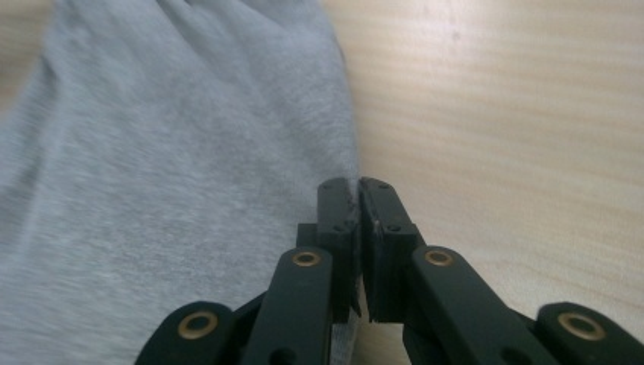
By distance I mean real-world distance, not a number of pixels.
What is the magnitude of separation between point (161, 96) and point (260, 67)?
0.057m

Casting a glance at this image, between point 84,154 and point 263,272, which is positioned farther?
point 84,154

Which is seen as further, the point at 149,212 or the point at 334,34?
the point at 334,34

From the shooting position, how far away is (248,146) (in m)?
0.148

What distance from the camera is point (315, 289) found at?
2.39 inches

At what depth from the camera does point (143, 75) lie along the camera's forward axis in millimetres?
192

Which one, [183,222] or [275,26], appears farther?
[275,26]

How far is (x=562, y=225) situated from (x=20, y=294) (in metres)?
0.214

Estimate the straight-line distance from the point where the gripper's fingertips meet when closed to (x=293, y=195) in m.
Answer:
0.022

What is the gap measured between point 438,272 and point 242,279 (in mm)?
67

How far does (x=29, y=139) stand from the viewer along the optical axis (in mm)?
187

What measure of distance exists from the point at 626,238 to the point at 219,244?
0.148m

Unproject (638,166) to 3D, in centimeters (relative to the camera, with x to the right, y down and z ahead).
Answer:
(12.6, -0.6, 13.0)

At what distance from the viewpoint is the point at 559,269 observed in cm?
11.8

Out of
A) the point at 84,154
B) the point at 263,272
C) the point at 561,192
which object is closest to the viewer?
the point at 263,272

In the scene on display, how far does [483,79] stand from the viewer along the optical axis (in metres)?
0.164

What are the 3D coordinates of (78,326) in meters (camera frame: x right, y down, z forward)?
(-0.085, 0.050, 0.114)

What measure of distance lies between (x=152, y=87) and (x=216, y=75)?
1.52 inches

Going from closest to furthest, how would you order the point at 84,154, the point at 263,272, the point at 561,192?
1. the point at 263,272
2. the point at 561,192
3. the point at 84,154

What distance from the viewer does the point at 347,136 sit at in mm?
129

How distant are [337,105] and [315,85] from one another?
23 millimetres

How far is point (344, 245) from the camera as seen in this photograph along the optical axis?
77 mm

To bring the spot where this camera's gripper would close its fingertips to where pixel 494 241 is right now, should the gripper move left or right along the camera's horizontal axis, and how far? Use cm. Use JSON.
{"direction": "right", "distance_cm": 5.8}

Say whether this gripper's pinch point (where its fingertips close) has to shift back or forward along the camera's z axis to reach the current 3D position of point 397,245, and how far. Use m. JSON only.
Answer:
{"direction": "back", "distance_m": 0.038}

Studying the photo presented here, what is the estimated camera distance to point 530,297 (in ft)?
0.380

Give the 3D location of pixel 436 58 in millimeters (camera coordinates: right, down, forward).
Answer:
(62, -66, 176)

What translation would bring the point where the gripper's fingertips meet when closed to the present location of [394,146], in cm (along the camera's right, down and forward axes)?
(2.5, -2.3, 4.2)
